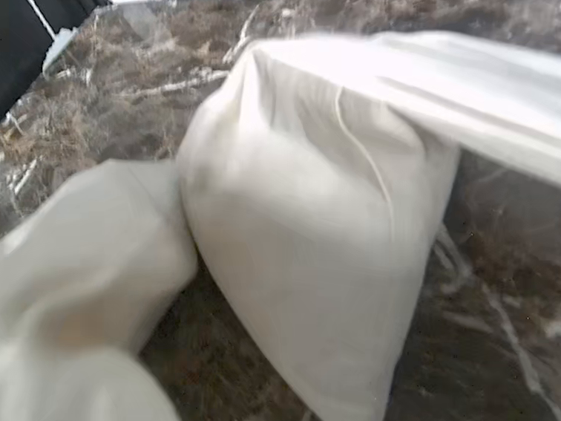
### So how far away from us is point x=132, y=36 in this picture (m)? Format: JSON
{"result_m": 0.528}

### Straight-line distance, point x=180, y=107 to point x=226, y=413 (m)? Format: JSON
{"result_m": 0.248}

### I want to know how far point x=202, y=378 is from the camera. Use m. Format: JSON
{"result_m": 0.272}

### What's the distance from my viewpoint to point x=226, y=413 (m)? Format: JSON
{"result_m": 0.258}

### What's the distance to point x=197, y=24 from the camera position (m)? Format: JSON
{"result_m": 0.490}

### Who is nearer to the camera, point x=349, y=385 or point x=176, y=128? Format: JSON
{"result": "point x=349, y=385"}

